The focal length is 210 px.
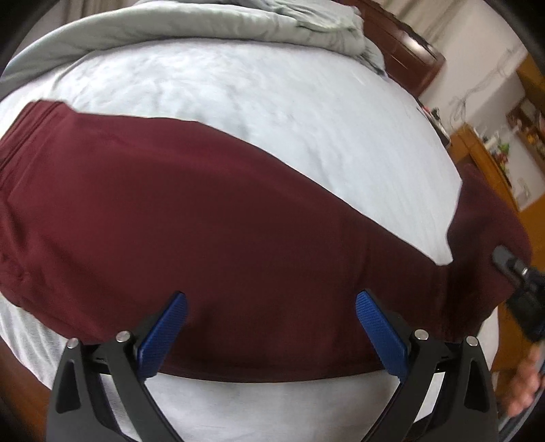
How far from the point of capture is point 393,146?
0.445 metres

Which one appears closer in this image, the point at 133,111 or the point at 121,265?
the point at 121,265

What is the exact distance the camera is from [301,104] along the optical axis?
35.6 cm

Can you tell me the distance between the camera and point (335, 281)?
17.8 centimetres

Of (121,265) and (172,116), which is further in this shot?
(172,116)

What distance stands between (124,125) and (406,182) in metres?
0.487

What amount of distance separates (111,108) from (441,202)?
2.325 feet

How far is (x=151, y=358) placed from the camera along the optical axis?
0.060 metres

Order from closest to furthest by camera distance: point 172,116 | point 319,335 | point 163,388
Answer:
1. point 163,388
2. point 319,335
3. point 172,116

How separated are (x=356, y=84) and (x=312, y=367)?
2.884 feet

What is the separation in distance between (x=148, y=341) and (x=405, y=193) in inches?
17.10

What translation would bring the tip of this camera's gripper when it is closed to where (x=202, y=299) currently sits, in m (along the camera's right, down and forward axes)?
(-0.048, 0.013, 0.003)

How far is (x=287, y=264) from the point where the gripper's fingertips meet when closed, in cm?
4.0

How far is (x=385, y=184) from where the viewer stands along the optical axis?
0.324 meters

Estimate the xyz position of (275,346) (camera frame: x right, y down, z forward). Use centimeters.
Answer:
(0.2, 8.8, 14.3)

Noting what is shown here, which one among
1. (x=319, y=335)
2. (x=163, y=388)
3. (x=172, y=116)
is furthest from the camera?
(x=172, y=116)

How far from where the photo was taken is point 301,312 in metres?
0.158

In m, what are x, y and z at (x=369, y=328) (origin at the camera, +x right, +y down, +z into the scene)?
(0.050, 0.050, 0.091)

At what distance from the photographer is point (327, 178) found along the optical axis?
260mm

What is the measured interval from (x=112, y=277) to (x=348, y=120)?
500 millimetres

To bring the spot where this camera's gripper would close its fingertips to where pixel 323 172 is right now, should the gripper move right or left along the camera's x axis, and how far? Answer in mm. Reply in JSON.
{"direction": "right", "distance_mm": 68}

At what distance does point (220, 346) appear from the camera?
128 mm

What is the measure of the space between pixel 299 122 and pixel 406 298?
30.1cm

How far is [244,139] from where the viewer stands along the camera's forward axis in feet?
0.755

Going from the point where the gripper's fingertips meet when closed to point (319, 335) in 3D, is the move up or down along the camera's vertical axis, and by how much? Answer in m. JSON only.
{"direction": "down", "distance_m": 0.051}

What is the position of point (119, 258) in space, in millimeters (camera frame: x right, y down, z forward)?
(-107, 19, 118)

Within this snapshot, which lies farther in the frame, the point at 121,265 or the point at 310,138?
the point at 310,138
